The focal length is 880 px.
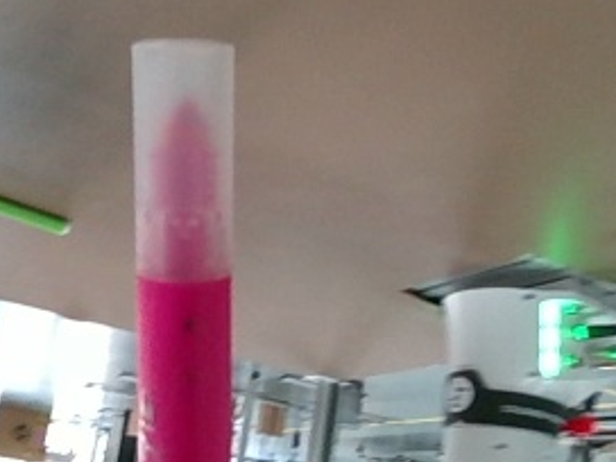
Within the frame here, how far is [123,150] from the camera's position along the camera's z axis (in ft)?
2.390

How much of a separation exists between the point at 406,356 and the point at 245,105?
2.448 ft

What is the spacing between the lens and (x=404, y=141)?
64.8cm

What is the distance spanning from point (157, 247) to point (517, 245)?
2.347 feet

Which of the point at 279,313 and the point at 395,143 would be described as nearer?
the point at 395,143

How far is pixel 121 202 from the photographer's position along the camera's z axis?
84.9 cm

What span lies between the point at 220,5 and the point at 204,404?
16.52 inches

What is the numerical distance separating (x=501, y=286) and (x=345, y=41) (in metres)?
0.442

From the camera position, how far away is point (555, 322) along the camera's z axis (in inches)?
34.85

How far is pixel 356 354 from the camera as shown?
4.357ft

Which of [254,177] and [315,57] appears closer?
[315,57]

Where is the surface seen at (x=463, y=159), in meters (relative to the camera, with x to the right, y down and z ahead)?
(0.113, -0.051, 0.660)

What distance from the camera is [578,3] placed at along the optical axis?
47.3 centimetres

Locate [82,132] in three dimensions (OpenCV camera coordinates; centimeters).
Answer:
(-18.1, -7.8, 70.5)

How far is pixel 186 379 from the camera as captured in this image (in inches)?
5.01

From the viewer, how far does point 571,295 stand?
0.887 meters

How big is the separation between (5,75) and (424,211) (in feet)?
1.168

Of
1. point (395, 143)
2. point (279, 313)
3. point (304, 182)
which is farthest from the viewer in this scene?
point (279, 313)

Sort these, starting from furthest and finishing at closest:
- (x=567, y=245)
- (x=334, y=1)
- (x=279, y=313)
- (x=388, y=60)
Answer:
(x=279, y=313), (x=567, y=245), (x=388, y=60), (x=334, y=1)

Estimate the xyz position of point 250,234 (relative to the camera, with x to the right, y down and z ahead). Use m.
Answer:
(-0.059, 0.005, 0.884)

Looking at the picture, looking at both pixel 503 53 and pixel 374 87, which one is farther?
pixel 374 87

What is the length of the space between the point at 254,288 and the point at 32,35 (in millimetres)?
552

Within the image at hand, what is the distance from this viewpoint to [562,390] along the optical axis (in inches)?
34.77
